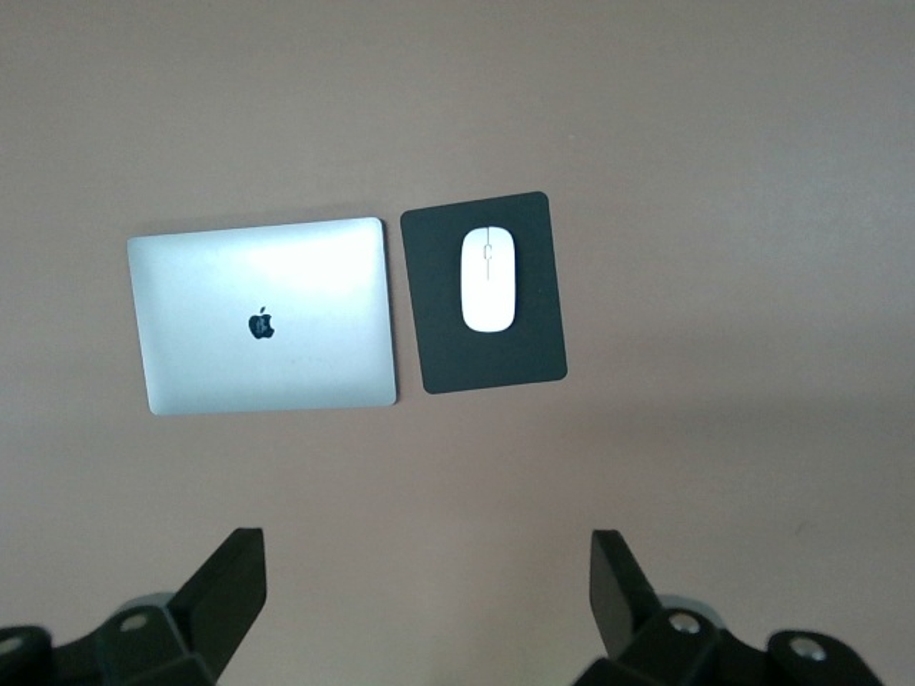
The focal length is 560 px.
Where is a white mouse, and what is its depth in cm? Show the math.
Position in the image: (488, 250)
Endpoints: (488, 227), (488, 332)
Apparent span = 332 - 227 = 105 px
Physical span ~ 11.2 cm
Depth = focal length * physical span / apparent span = 560 * 11.2 / 105 = 59.7 cm
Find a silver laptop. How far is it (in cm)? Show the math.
Position in the image: (265, 317)
Endpoints: (140, 330), (389, 310)
Apparent span = sqrt((389 - 140)**2 + (330 - 310)**2) = 250 px
Physical span ~ 30.2 cm
Depth = focal length * physical span / apparent span = 560 * 30.2 / 250 = 67.6 cm
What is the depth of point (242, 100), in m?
0.61
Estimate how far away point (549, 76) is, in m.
0.58
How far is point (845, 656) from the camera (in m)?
0.09
